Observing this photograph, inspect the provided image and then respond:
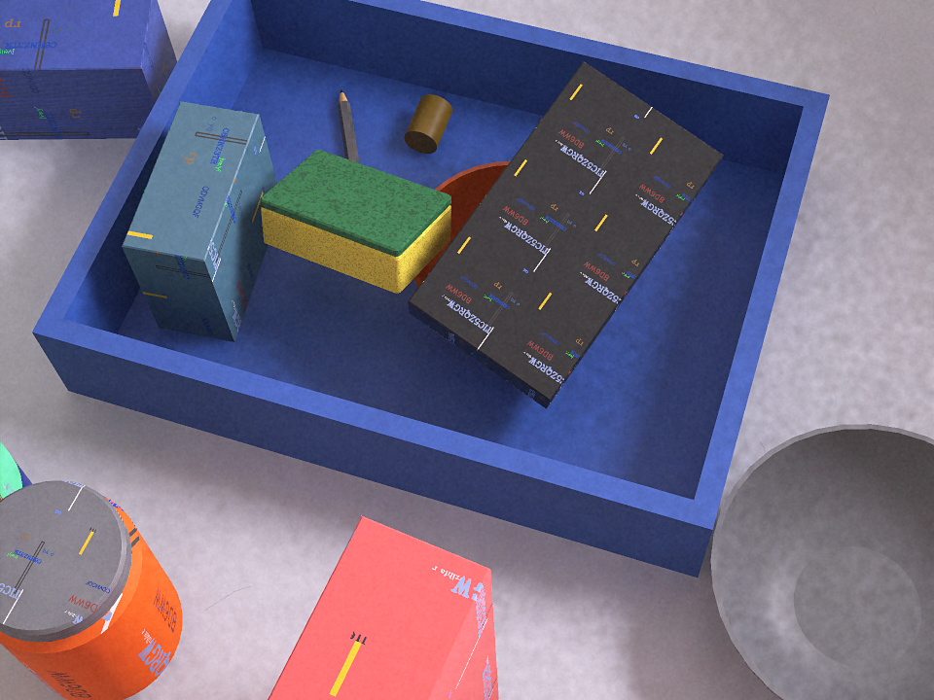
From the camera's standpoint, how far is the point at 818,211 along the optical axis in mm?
939

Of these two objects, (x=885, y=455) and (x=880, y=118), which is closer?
(x=885, y=455)

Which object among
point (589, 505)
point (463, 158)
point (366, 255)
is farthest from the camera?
point (463, 158)

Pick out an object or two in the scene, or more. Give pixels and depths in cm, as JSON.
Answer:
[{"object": "sponge", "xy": [356, 220], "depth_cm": 84.1}]

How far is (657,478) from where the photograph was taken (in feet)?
2.791

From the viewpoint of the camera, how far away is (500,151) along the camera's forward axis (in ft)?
3.175

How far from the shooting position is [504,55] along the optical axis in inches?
36.95

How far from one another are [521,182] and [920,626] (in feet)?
1.099

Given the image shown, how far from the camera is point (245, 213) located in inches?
34.59

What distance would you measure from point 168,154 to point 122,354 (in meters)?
0.125

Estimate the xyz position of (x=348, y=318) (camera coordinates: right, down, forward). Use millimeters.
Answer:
(-75, -20, 910)

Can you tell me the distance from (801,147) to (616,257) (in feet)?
0.471

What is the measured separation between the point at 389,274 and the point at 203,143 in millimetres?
139

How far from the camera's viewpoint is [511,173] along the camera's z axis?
0.834 meters

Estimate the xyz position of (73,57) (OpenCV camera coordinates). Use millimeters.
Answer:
(-253, -188, 927)

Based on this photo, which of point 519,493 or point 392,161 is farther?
point 392,161

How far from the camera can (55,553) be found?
2.341ft

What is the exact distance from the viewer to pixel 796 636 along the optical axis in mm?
801
